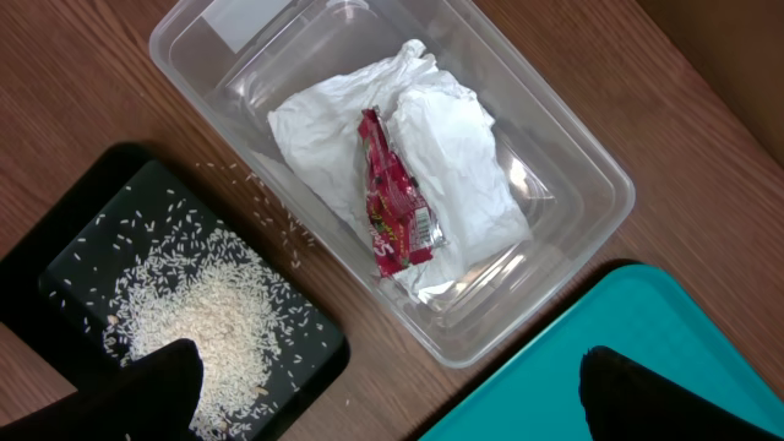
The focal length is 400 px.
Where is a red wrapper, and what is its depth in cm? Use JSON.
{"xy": [404, 226], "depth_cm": 32.3}
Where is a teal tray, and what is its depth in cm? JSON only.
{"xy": [638, 316], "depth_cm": 38.2}
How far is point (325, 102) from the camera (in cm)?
35.5
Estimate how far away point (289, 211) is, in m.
0.37
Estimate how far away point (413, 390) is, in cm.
37.7
